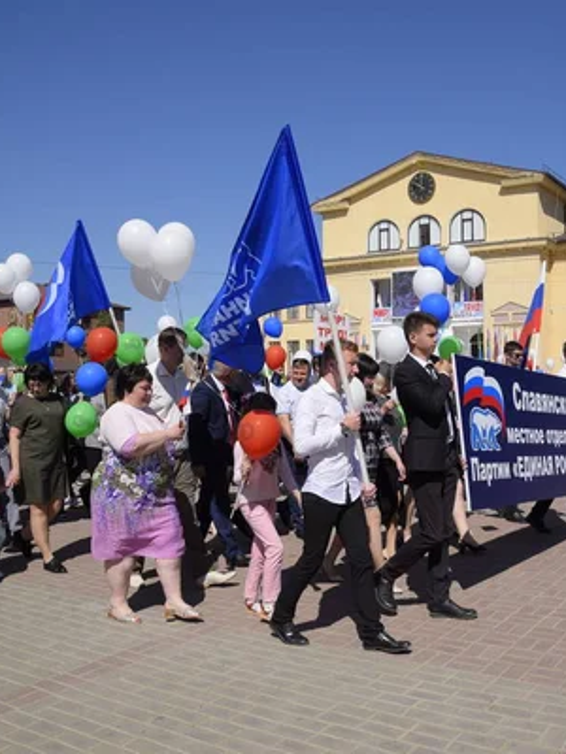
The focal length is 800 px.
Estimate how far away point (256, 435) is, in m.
5.270
